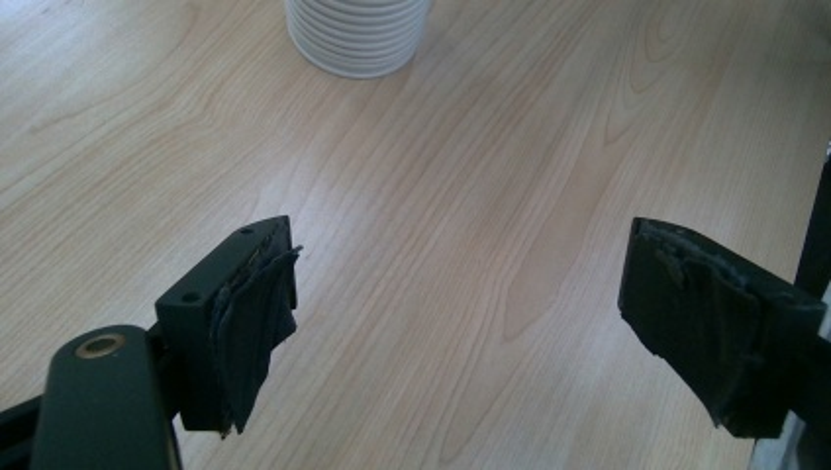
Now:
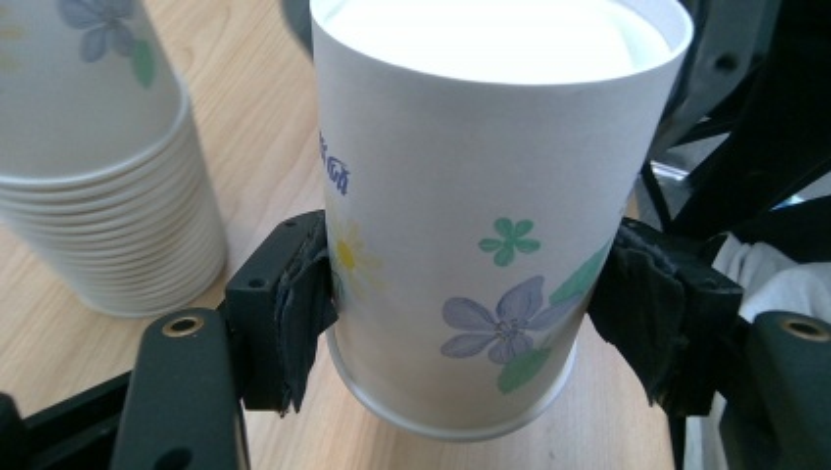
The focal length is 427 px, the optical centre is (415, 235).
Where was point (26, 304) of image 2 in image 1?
[254, 37]
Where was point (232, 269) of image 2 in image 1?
[420, 60]
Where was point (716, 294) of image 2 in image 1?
on the gripper
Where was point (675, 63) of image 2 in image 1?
moved
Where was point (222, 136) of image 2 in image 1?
out of view
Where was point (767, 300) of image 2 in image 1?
out of view
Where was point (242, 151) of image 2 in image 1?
out of view
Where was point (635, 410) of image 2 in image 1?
hidden
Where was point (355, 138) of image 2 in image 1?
out of view
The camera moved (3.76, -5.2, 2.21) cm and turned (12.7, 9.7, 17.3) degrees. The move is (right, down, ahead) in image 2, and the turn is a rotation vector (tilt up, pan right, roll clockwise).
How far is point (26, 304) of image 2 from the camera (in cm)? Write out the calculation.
In image 1: (254, 37)
Lens distortion: small
With the camera's turn undone = (254, 37) rotated by (-12.7, -9.7, -17.3) degrees = (139, 197)
Shift in x = 139 - 26 = 113 px
Pixels from centre = 139 - 415 = -276 px
Depth = (focal length * move right - pixels from centre * move ahead) / shift = (427 * 3.76 - (-276) * 2.21) / 113 = (1605.52 - (-609.96)) / 113 = 2215.48 / 113 = 19.6 cm
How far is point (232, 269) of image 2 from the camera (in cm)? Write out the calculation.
In image 1: (420, 60)
Lens distortion: small
With the camera's turn undone = (420, 60) rotated by (-12.7, -9.7, -17.3) degrees = (313, 176)
Shift in y = 176 - 269 = -93 px
Pixels from centre = 176 - 235 = -59 px
Depth = (focal length * move down - pixels from centre * move ahead) / shift = (427 * (-5.2) - (-59) * 2.21) / (-93) = (-2220.4 - (-130.39)) / (-93) = -2090.01 / (-93) = 22.5 cm
